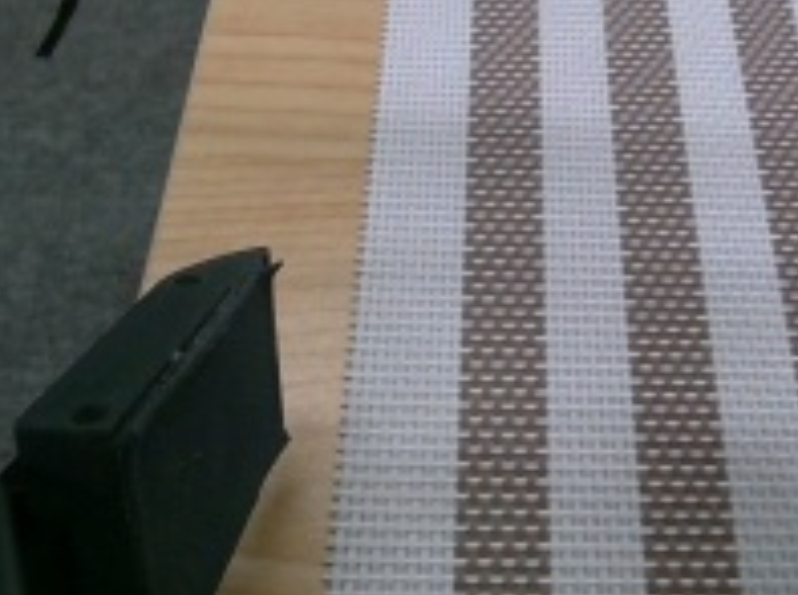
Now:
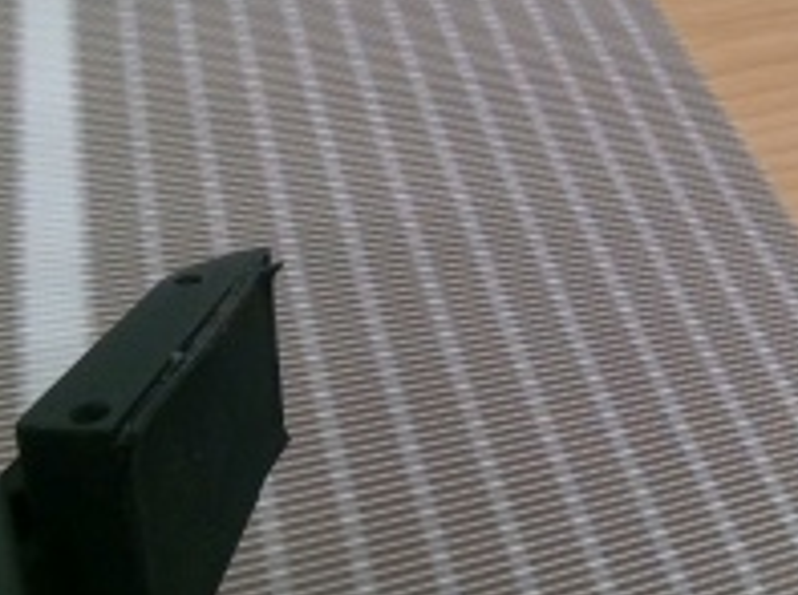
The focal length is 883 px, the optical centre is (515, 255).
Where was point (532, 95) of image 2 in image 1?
out of view
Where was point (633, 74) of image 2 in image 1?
out of view
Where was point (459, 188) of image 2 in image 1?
out of view
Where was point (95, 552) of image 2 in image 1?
on the gripper
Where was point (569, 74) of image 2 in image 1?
out of view
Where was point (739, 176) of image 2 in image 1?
out of view
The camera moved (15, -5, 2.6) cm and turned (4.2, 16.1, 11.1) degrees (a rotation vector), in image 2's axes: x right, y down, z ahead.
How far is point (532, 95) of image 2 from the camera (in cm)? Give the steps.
Same point in image 1: out of view, so can't triangulate
Estimated depth ≈ 21.7 cm
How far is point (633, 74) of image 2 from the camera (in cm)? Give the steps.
Same point in image 1: out of view, so can't triangulate
Estimated depth ≈ 22.9 cm
